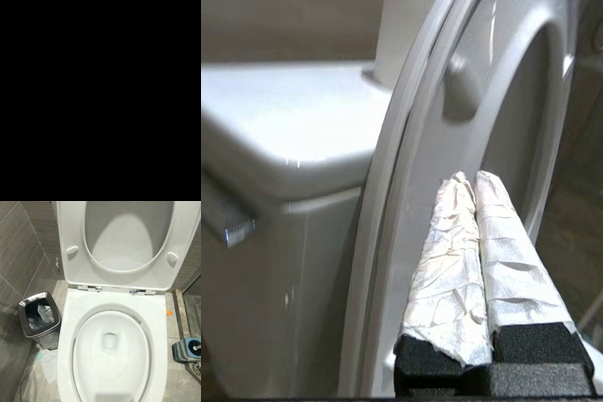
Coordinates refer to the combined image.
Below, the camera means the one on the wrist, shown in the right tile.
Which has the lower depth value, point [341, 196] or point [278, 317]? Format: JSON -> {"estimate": "point [341, 196]"}
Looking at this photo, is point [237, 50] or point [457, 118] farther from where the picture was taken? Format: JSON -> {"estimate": "point [237, 50]"}
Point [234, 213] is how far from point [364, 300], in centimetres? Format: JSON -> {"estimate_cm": 10}
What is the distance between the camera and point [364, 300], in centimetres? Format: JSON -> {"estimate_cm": 25}
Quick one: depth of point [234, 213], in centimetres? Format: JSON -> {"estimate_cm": 25}
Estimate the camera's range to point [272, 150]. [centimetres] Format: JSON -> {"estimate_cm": 22}
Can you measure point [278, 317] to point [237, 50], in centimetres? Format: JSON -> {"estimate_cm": 30}
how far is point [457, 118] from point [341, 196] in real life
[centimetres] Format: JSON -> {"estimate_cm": 9}
